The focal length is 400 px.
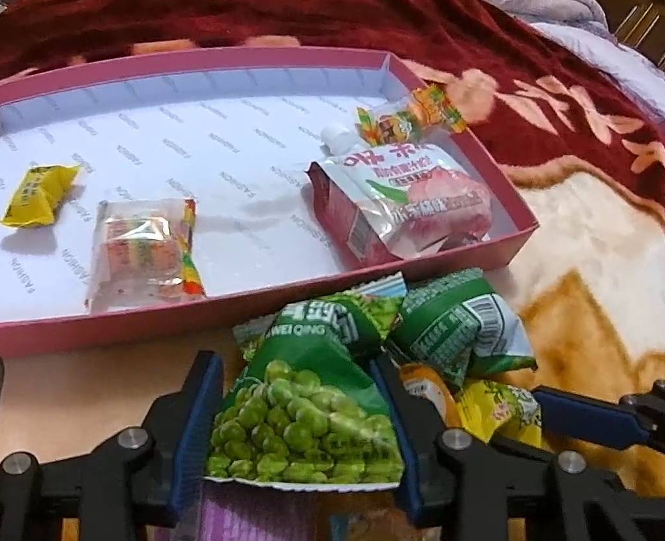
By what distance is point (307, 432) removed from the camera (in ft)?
0.280

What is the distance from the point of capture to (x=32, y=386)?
112 millimetres

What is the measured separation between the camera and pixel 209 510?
9.4 centimetres

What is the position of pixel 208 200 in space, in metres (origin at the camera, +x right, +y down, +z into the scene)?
(-0.058, -0.033, 0.179)

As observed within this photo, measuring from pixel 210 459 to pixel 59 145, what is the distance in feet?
0.642

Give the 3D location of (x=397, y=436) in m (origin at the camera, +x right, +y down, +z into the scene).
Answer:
(0.015, 0.037, 0.084)

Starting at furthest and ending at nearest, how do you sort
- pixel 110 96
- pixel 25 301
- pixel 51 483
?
1. pixel 110 96
2. pixel 25 301
3. pixel 51 483

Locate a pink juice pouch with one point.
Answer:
(398, 198)

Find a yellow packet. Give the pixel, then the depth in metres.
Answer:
[39,196], 0.137 metres

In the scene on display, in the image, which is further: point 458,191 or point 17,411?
point 458,191

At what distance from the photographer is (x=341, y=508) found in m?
0.103

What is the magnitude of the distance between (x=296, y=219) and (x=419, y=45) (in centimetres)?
35.6

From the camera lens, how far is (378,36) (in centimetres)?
40.7

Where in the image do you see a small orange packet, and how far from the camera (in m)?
(410, 117), 0.214 m

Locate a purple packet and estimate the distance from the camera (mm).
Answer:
(253, 530), 94 mm

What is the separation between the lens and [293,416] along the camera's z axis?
87 mm

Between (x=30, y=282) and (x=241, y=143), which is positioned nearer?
(x=30, y=282)

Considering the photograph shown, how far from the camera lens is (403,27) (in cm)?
47.0

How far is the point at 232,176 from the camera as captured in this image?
191 millimetres

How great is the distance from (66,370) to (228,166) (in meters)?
0.125

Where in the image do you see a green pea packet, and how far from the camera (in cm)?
[307, 415], 8.6 cm

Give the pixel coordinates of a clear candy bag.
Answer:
[144,250]

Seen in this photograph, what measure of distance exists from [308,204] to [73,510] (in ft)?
0.526
